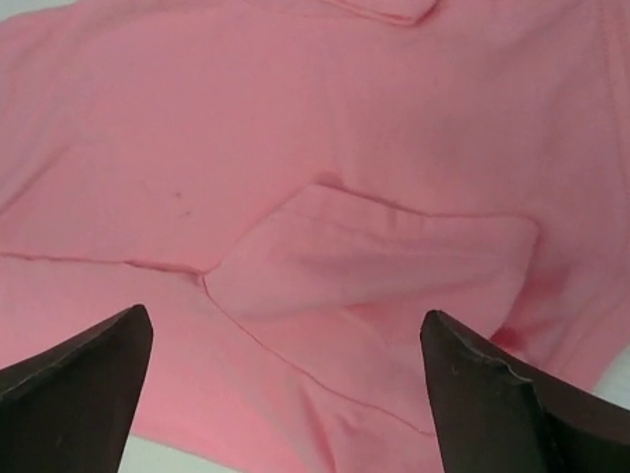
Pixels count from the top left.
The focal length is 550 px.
The distance between the lens and point 413,212 is 26 centimetres.
Relative to the camera, point 276,74 sits at a depth of 29 centimetres.
distance from point 276,74 to point 413,212 is roughly 10 centimetres
Point 155,118 lies at a distance from point 205,60 of about 5 centimetres.
The depth of point 155,118 is 34 centimetres.
Point 205,60 is at a depth of 31 centimetres.
Point 392,390 sits 28 centimetres from the camera.
